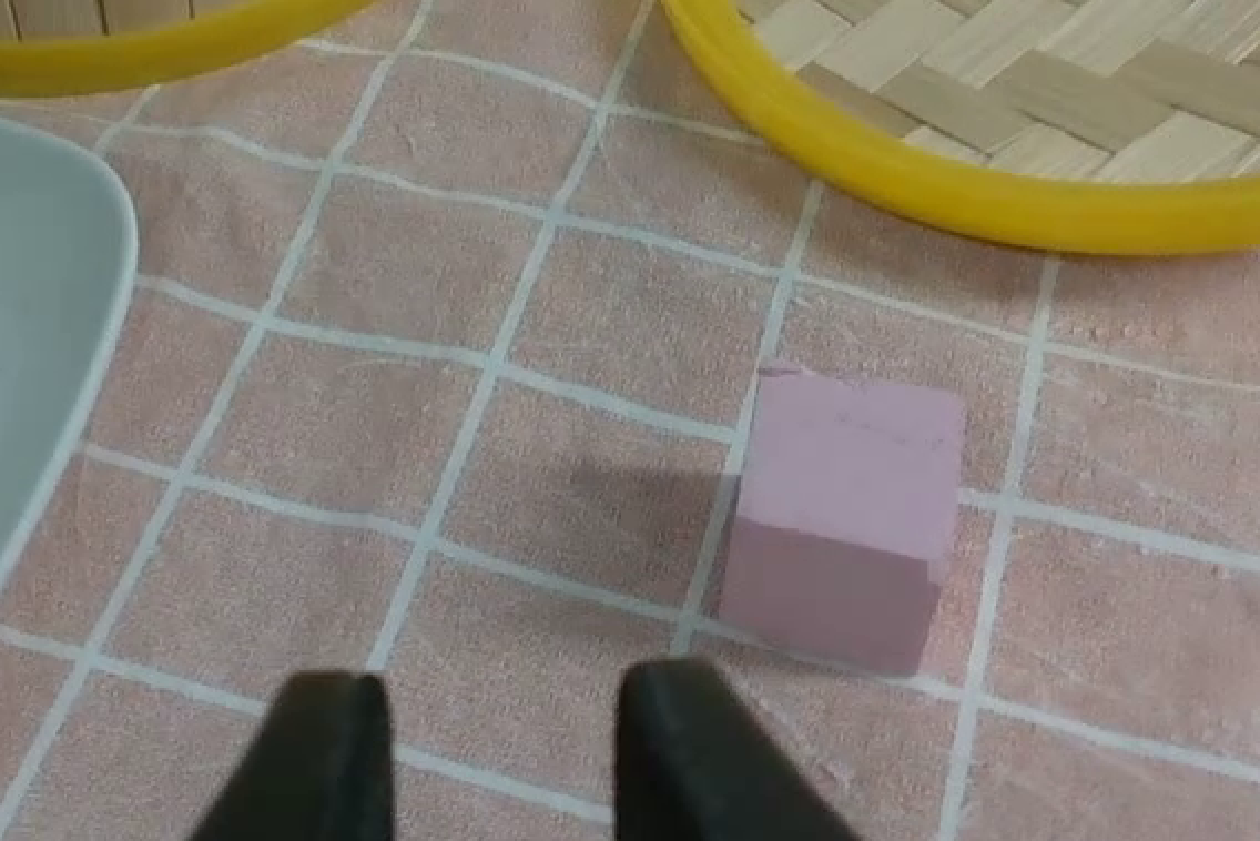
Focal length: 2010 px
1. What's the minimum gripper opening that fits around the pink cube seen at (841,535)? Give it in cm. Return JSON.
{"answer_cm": 3}
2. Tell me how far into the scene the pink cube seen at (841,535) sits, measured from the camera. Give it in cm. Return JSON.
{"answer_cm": 32}
